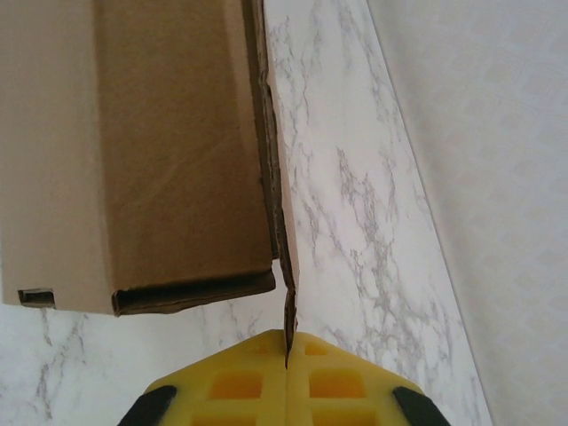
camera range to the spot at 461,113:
0.488 m.
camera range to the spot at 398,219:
0.461 m.
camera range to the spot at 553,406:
0.510 m.
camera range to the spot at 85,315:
0.211 m.
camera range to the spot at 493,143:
0.470 m.
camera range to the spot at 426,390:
0.440 m.
